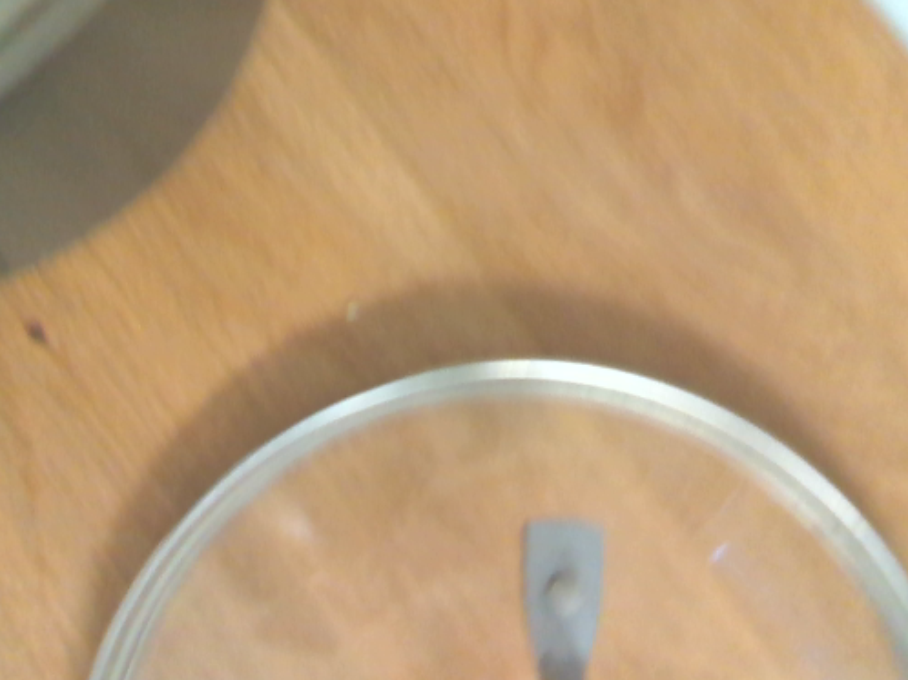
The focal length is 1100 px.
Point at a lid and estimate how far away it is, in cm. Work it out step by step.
Location: (496, 542)
Opposite edges: (165, 545), (883, 545)
Size in pixels = 883 - 165 = 718 px
True size ≈ 13.3 cm
Distance from the camera = focal length × true size / size in pixels = 1100 × 13.3 / 718 = 20.4 cm
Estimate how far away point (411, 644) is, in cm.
20.9
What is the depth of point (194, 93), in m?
0.217
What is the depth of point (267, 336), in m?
0.215
